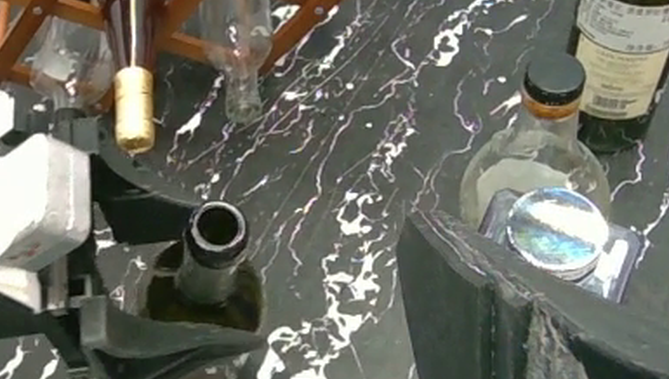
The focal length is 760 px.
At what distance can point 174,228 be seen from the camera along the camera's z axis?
0.408 metres

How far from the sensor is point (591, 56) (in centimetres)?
56.1

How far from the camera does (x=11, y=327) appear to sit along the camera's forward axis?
13.12 inches

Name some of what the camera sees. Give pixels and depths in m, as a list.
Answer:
- gold-capped bottle (131, 44): 0.584 m

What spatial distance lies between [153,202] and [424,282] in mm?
271

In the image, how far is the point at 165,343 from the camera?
13.55 inches

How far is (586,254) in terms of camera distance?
0.902 ft

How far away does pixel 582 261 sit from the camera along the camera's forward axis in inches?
10.81

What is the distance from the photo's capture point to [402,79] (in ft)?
2.343

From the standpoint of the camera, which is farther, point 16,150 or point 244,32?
point 244,32

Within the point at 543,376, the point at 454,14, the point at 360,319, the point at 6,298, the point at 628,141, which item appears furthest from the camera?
the point at 454,14

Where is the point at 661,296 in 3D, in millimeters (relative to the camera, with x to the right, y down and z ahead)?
(235, 77, 590)

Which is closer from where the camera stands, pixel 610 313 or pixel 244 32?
pixel 610 313

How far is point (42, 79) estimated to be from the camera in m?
0.653

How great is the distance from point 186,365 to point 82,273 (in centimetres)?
7.3

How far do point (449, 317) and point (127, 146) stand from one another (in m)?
0.469

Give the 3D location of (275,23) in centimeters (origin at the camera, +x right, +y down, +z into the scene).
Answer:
(-6.3, -17.2, 77.1)

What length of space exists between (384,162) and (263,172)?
0.108m
